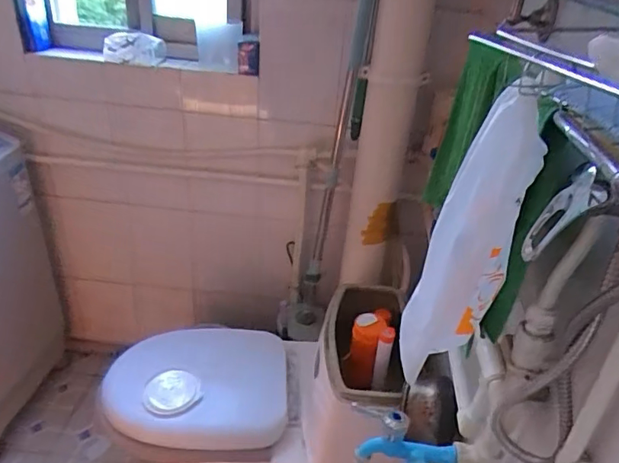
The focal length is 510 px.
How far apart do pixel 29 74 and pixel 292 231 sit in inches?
32.29

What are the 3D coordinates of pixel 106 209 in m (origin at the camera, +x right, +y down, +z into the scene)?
(-0.596, -0.066, 1.485)

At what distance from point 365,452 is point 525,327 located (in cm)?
28.3

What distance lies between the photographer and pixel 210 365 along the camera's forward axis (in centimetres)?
117.0

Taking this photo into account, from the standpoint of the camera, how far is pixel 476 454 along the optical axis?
65.8 centimetres

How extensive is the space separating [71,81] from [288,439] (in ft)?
3.45

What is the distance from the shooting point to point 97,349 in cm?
179.2

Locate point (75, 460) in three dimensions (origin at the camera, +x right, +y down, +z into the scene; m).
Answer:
(-0.680, 0.667, 1.473)

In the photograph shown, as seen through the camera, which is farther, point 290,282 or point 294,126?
point 290,282

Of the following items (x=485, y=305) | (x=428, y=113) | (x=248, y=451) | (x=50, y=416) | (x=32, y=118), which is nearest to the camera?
(x=485, y=305)

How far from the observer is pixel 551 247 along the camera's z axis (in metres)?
0.51

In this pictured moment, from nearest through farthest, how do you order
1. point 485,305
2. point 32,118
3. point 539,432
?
point 485,305
point 539,432
point 32,118

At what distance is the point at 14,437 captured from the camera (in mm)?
1521

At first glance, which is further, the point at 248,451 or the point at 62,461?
the point at 62,461

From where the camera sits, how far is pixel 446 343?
48.8 centimetres

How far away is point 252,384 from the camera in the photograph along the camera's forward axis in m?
1.16

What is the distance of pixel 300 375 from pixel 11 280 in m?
0.82

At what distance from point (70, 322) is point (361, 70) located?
129.4cm

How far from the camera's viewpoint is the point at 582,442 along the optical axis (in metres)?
0.50

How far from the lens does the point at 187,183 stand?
4.647 feet

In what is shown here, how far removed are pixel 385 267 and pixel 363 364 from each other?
329 millimetres

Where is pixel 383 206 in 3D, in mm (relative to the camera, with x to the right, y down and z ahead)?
(176, -59, 1214)

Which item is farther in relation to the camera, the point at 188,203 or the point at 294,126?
the point at 188,203
